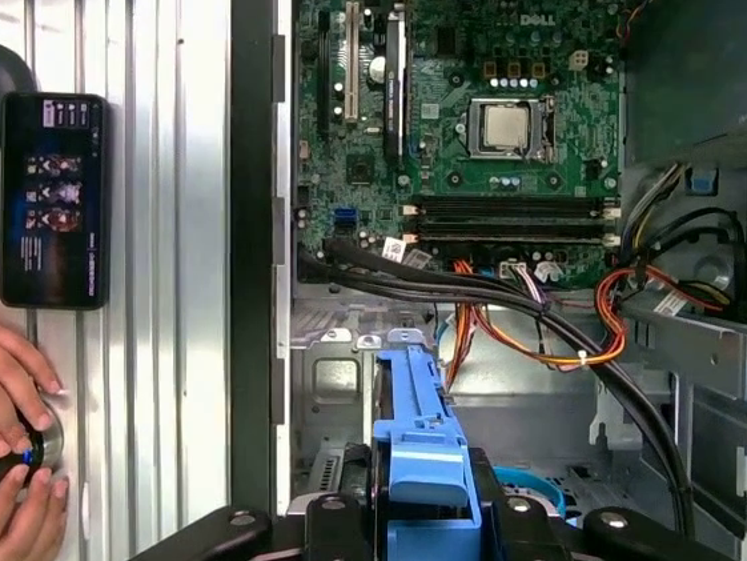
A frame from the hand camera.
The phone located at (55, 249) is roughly 8.0 centimetres across.
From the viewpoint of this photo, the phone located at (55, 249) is 40.3 centimetres away.
